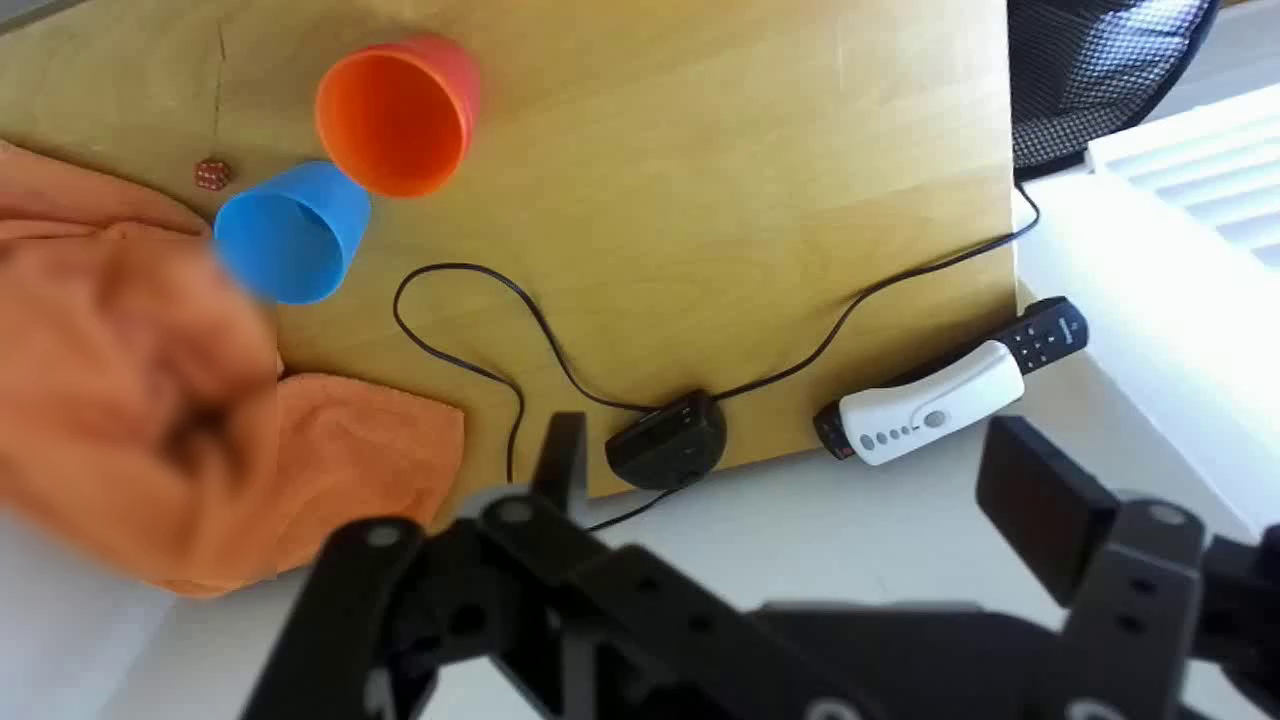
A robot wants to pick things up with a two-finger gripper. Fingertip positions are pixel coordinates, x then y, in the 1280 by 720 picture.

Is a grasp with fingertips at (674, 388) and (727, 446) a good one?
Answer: Yes

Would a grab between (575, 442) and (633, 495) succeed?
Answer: No

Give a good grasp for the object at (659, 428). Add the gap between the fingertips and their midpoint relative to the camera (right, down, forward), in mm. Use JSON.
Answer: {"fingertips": [[662, 392], [734, 434]], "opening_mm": 76, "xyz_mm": [45, 42, 609]}

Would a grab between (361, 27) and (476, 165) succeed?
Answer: Yes

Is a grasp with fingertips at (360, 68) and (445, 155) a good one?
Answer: No

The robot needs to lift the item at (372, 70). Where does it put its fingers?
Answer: [[335, 48], [467, 171]]

